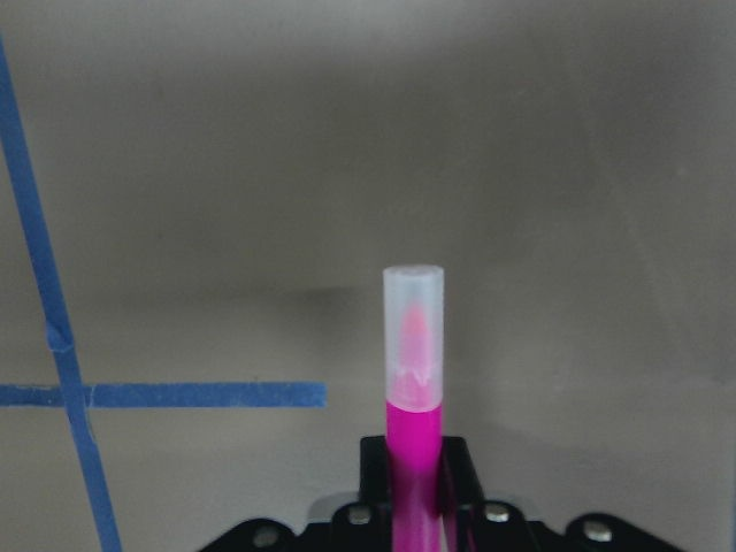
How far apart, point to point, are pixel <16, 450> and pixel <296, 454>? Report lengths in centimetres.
12.3 centimetres
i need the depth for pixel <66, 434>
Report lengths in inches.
8.5 inches
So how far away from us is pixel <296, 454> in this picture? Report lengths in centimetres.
19.9 centimetres
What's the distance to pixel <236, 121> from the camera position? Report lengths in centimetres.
17.4 centimetres
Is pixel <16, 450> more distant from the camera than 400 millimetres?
no
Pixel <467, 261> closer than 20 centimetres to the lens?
yes
